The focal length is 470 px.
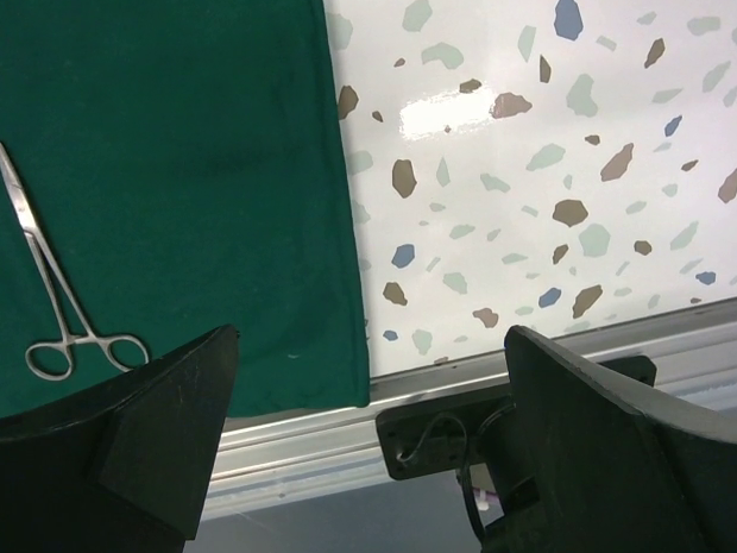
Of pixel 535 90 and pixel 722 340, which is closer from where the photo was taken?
pixel 535 90

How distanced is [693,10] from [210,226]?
251mm

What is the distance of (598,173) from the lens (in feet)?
0.820

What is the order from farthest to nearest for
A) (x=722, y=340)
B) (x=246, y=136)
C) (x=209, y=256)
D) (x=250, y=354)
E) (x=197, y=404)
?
(x=722, y=340) > (x=250, y=354) > (x=209, y=256) > (x=246, y=136) > (x=197, y=404)

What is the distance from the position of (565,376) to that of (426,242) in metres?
0.165

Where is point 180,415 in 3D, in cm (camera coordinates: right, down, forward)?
(-4.3, 3.2, 10.6)

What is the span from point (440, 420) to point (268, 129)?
223mm

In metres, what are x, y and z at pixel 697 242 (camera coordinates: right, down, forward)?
(0.201, -0.021, 0.280)

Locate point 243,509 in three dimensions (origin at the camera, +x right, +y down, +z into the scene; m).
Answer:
(-0.099, 0.184, 0.366)

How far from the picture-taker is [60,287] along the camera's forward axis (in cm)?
25.0

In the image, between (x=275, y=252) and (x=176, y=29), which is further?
(x=275, y=252)

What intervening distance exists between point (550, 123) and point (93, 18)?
0.686 feet

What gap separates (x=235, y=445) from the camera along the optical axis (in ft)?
1.084

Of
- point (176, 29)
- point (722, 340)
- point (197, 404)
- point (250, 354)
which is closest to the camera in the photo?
point (197, 404)

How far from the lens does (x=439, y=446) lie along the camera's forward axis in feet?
1.110

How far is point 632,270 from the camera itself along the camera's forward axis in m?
0.286

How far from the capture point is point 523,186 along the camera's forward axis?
25.0 cm

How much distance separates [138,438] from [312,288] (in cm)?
17.9

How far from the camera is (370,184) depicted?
0.791ft

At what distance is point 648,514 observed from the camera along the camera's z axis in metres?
0.071

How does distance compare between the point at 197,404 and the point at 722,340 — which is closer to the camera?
the point at 197,404

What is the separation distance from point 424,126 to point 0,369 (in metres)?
0.277

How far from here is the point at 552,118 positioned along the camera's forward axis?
232 millimetres
